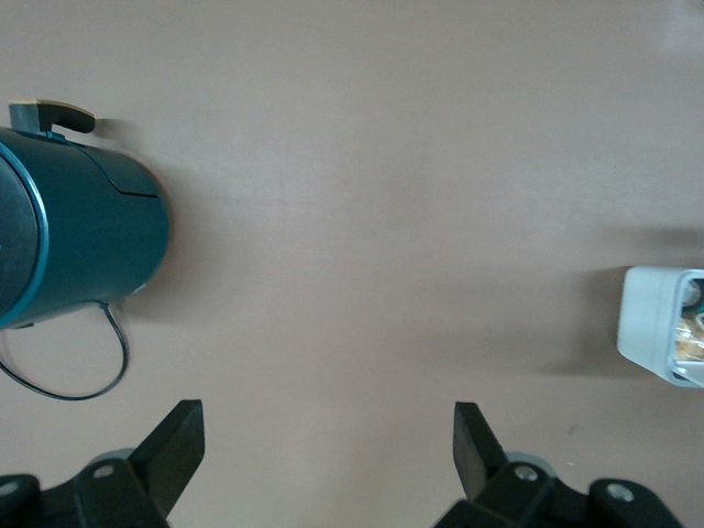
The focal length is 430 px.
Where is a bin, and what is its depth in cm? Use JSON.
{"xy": [656, 330], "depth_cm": 55.6}
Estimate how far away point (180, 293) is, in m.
0.661
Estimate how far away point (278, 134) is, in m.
0.635
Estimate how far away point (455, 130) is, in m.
0.628
